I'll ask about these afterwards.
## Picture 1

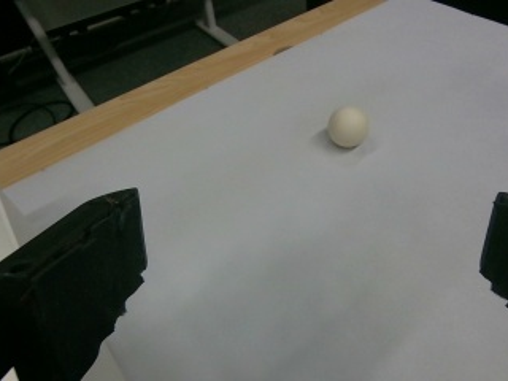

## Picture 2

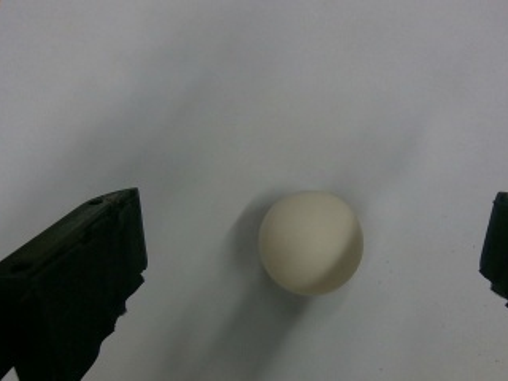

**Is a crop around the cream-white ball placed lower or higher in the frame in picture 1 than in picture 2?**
higher

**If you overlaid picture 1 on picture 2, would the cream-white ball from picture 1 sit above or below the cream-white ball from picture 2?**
above

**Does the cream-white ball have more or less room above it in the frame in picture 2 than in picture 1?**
more

